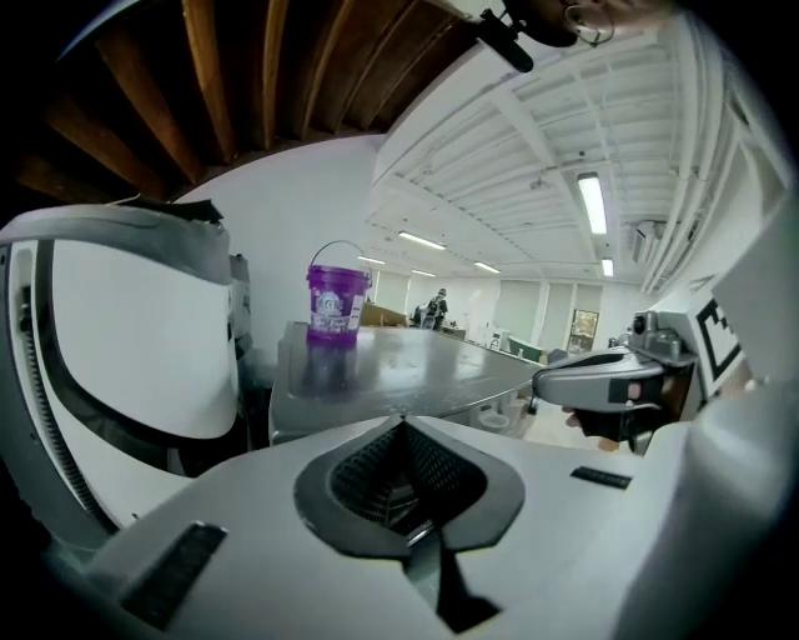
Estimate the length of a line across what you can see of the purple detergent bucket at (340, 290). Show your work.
Real span ≈ 12.8 cm
Edge pixels: (311, 293), (365, 293)
Span in the image = 365 − 311 = 54 px
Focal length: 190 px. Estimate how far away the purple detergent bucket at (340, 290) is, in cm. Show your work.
Depth = focal length × real span ÷ span in the image = 190 × 12.8 ÷ 54 = 45.0 cm
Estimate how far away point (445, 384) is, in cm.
28.0
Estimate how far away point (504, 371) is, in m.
0.372
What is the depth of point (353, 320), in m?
0.457
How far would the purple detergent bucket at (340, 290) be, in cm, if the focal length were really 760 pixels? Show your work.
Depth = focal length × real span ÷ span in the image = 760 × 12.8 ÷ 54 = 180.1 cm
